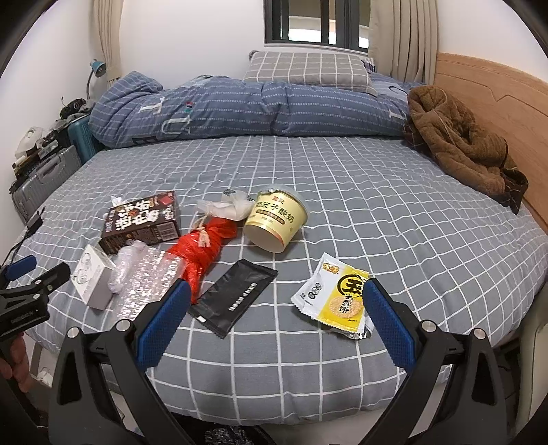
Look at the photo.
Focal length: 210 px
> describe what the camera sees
Several packaged items, including a black flat packet, a red wrapper and a yellow-labelled tub, are spread on a grey checked bed with a folded blue quilt and a brown blanket, with dark gripper jaws in the foreground.
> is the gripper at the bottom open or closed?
The gripper is open.
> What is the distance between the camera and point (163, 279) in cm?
21.2 cm
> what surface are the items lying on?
A bed with a checked sheet
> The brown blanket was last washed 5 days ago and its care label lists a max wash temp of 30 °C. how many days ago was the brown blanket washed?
It was washed 5 days ago.
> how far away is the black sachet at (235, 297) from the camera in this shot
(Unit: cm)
24.5 cm
